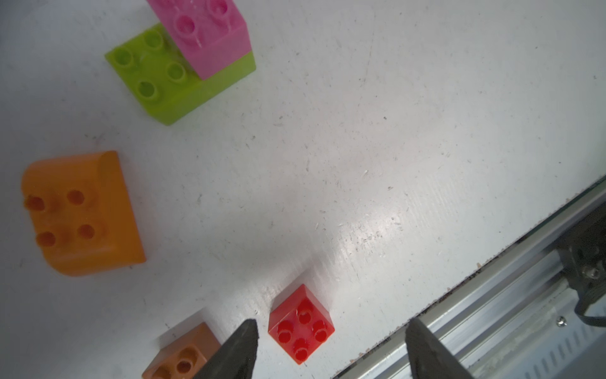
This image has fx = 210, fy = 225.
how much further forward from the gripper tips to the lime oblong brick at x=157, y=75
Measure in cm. 6.6 cm
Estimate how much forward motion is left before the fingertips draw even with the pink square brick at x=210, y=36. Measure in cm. 5.9 cm
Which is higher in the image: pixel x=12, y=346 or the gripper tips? The gripper tips
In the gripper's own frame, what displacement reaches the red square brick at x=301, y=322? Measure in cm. Left by 1.2 cm; down by 3.2 cm; forward by 2.3 cm
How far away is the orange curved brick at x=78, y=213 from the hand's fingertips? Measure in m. 0.129 m
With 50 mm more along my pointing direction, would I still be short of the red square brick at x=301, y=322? Nope
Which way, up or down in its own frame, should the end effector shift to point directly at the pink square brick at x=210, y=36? Up
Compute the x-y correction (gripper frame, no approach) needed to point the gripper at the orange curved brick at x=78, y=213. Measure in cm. Left by 12.0 cm; up by 3.7 cm
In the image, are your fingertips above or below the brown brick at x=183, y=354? Above
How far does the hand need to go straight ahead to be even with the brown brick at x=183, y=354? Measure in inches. 0.3 in
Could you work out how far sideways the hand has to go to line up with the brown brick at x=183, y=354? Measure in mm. Left by 79 mm
